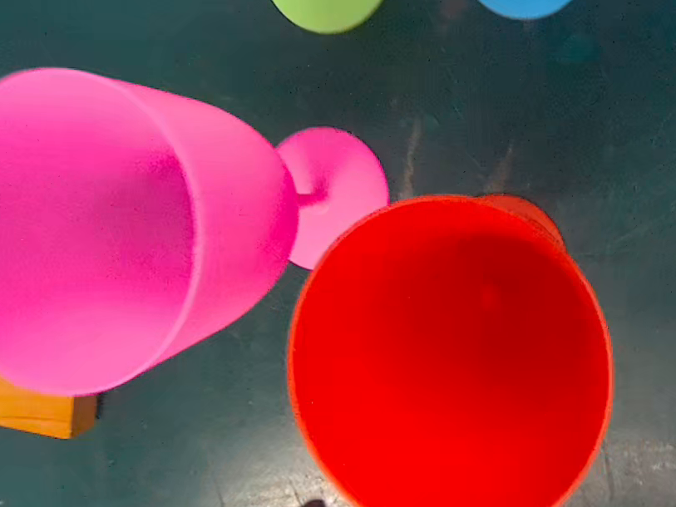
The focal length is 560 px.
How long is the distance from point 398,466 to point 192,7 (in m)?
0.276

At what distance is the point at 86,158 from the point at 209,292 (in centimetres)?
7.2

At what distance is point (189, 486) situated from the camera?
1.255 ft

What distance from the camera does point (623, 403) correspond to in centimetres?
27.8

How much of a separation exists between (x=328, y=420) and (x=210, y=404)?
0.724 feet

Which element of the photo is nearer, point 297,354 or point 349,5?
point 297,354

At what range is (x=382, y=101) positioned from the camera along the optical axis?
30.9 centimetres

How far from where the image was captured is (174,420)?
14.99 inches

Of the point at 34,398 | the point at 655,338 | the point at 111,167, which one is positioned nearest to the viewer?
the point at 111,167

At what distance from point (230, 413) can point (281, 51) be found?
0.651ft

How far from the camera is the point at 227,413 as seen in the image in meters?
0.367

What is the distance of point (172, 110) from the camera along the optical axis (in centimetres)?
17.2

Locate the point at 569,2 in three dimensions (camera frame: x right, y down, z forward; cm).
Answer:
(11.8, -12.2, 26.2)

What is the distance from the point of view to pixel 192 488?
0.382 meters

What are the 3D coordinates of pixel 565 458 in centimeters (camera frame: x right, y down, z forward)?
(6.1, 5.2, 14.4)

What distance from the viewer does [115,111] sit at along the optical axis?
0.649 ft

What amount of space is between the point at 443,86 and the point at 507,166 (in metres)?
0.053

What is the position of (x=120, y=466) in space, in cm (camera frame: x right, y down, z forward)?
(-12.1, 11.7, 39.8)

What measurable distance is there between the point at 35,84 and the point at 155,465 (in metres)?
0.264

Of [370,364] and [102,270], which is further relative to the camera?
[102,270]

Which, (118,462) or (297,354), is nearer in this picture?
(297,354)

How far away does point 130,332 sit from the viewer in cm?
21.4

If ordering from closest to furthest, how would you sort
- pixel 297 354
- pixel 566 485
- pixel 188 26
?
1. pixel 566 485
2. pixel 297 354
3. pixel 188 26
